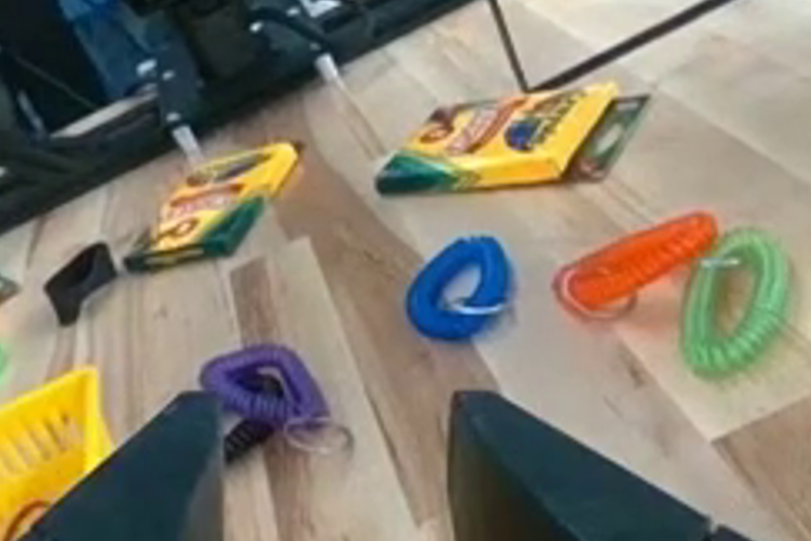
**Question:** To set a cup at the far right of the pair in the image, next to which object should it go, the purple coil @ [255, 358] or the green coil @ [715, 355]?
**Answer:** the green coil

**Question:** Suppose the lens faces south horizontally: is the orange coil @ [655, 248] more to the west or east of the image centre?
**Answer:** west

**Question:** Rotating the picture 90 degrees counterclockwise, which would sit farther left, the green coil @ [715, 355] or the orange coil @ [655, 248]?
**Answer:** the orange coil

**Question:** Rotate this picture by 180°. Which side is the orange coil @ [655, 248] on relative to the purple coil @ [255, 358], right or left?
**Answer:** left

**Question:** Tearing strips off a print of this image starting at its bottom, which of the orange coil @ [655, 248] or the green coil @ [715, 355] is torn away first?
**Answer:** the green coil

